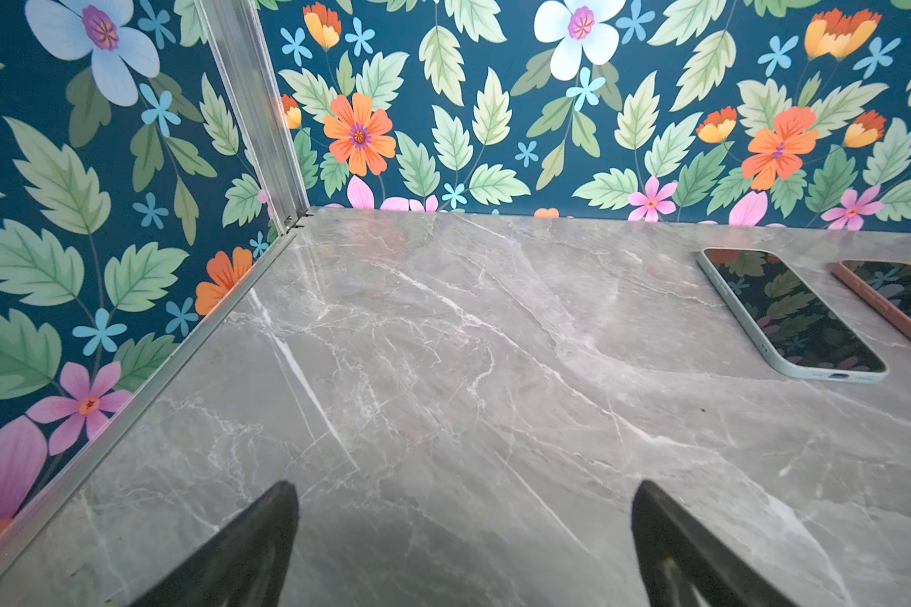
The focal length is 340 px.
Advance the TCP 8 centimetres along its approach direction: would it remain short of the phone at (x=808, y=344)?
Yes.
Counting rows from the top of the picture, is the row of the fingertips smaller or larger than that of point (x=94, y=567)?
Smaller.
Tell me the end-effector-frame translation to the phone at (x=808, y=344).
26.9 centimetres to the right, then 5.4 centimetres down, then 15.9 centimetres forward.
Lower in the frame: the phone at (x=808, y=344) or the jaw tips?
The jaw tips.
